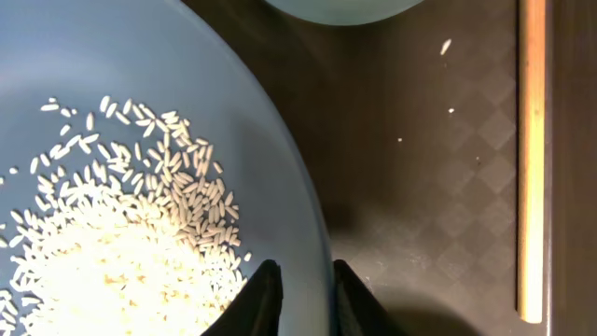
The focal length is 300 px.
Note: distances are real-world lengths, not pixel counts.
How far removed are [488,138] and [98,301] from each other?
6.65 inches

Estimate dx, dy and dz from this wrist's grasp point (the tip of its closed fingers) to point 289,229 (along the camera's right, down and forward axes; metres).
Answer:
(-0.003, -0.012, 0.016)

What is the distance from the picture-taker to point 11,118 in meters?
0.116

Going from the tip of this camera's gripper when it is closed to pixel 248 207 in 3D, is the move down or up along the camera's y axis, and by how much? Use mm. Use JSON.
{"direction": "up", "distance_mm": 19}

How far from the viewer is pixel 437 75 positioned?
0.119 meters

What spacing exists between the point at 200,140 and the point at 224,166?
1.3cm

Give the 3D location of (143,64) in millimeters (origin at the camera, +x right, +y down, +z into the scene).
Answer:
(-57, -38, 109)

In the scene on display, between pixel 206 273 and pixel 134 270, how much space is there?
1.13 inches

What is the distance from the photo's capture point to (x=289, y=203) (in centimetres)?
11.1

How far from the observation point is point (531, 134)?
4.63 inches

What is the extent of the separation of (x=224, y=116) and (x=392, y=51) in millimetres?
70

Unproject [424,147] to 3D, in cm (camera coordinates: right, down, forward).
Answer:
(5.0, -0.8, 12.1)

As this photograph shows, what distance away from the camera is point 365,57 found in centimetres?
12.0

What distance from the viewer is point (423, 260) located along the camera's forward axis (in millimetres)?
123

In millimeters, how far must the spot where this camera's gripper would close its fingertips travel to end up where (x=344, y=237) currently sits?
34

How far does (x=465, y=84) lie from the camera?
0.391ft

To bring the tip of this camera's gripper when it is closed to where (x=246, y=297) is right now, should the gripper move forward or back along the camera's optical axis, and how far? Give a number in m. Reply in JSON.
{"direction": "back", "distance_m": 0.026}

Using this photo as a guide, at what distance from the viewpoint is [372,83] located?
0.120 meters

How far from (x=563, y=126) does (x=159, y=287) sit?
0.172 meters

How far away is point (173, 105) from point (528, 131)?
0.138 meters

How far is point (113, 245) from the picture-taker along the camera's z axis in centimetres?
11.8

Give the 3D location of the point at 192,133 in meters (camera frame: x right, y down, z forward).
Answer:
(-0.041, -0.013, 0.114)
